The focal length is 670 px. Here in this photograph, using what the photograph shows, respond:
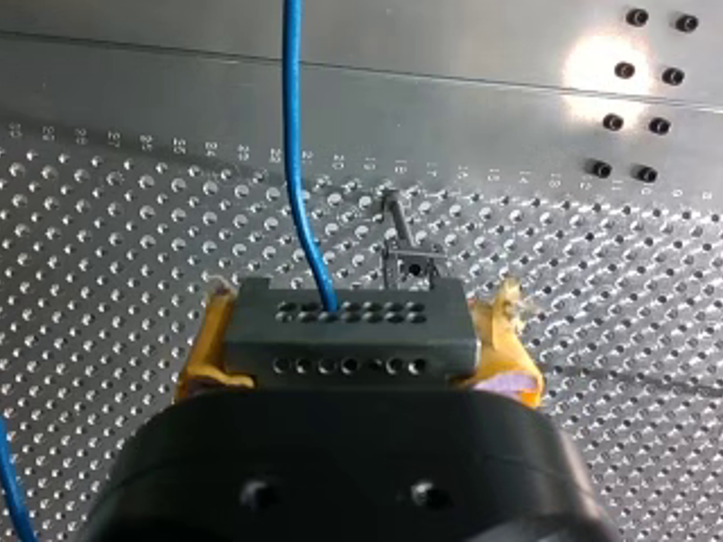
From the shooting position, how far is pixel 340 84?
1.353 feet

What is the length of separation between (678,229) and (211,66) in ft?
1.044

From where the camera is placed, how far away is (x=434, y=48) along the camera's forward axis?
1.335ft

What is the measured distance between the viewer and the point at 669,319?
478 mm

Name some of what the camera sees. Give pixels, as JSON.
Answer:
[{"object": "blue cable", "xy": [294, 136]}, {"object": "dark grey connector", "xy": [346, 324]}]

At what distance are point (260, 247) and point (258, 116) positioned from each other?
3.36 inches

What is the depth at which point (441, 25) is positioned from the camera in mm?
403

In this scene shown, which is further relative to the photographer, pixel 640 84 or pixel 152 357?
pixel 152 357

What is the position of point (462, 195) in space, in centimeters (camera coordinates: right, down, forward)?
(6.5, -4.9, 44.0)

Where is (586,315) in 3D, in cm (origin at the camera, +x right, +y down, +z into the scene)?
(15.6, 3.1, 47.4)

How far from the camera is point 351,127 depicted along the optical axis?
422mm

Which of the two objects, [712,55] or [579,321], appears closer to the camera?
[712,55]

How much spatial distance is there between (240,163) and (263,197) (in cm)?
2.6

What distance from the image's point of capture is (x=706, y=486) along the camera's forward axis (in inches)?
20.89

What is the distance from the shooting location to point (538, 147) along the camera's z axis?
0.431 metres

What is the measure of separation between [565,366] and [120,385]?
0.319 metres

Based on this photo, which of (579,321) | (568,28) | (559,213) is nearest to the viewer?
(568,28)

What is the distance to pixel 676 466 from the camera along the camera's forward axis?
0.523 m
